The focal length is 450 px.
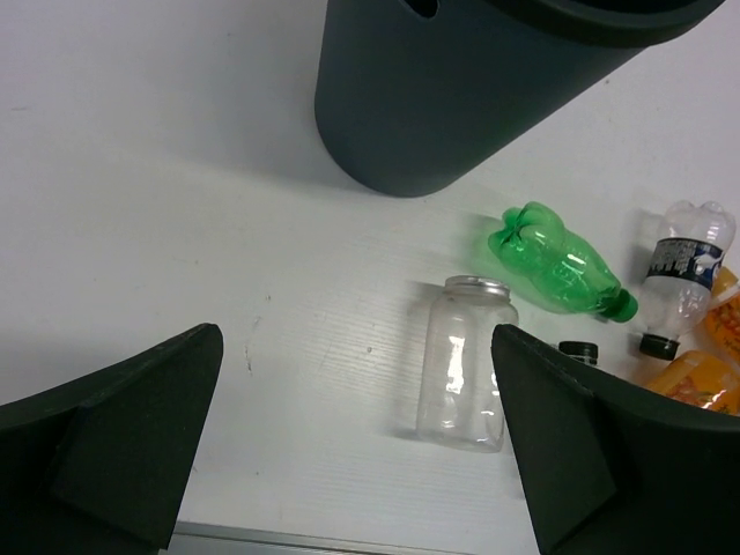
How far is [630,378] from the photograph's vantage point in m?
0.43

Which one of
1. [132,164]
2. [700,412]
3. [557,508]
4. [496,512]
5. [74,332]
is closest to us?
[700,412]

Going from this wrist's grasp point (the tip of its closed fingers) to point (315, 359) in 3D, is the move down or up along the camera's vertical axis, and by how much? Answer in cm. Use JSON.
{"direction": "down", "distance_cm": 4.3}

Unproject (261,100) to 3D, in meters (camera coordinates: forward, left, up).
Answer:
(0.385, 0.095, 0.158)

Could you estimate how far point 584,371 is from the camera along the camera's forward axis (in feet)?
0.33

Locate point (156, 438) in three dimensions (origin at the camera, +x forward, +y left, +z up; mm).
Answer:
(107, 52, -37)

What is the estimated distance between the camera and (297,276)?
1.201 feet

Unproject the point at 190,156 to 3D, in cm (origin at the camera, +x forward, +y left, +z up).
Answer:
(36.1, 14.7, 10.2)

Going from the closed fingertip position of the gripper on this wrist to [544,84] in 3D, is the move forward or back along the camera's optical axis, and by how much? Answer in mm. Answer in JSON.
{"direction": "forward", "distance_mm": 69}

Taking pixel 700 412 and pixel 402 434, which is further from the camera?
pixel 402 434

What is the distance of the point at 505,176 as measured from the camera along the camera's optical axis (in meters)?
0.44

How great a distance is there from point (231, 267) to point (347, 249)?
9.5 cm

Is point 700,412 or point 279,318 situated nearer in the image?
point 700,412

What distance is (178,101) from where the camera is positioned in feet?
1.20

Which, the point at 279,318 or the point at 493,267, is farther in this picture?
the point at 493,267

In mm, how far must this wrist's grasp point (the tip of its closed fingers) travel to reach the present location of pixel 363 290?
228

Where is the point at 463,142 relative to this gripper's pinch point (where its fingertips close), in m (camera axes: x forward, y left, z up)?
(0.140, -0.064, 0.107)

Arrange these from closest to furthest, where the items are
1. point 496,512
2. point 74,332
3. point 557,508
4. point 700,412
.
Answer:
point 700,412 < point 557,508 < point 74,332 < point 496,512

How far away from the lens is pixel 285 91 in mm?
392

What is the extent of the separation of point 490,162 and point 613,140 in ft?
0.51

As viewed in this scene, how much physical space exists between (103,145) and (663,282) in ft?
1.64

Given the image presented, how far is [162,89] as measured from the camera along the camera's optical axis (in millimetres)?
366

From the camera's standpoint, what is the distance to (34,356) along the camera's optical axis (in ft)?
1.02

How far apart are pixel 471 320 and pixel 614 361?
0.16 metres

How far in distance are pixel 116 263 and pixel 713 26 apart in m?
0.72

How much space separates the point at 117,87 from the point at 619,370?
19.92 inches

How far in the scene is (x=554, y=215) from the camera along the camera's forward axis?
0.38 m
